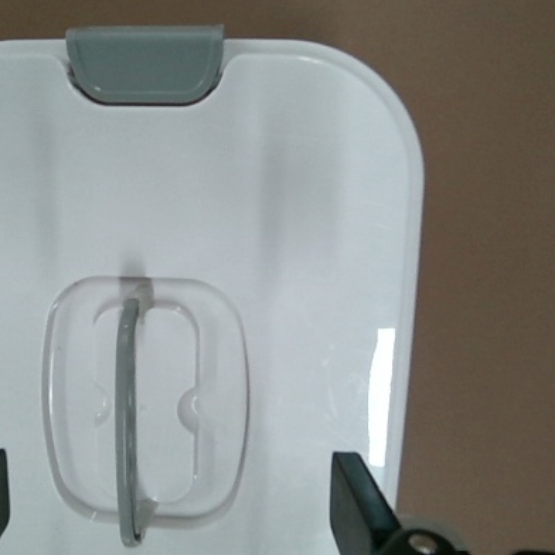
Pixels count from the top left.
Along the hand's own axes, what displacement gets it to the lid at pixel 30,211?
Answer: Move 6.6 cm to the left, 8.2 cm up and 8.3 cm forward.
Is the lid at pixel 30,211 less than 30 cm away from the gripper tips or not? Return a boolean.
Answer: true
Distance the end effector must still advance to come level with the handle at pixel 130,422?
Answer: It's 9.1 cm.
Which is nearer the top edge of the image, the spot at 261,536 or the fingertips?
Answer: The fingertips are nearer the top of the image than the spot at 261,536.
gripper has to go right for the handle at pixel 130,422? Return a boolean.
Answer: false
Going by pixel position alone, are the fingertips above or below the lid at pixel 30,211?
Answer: In the frame, the fingertips are below the lid at pixel 30,211.
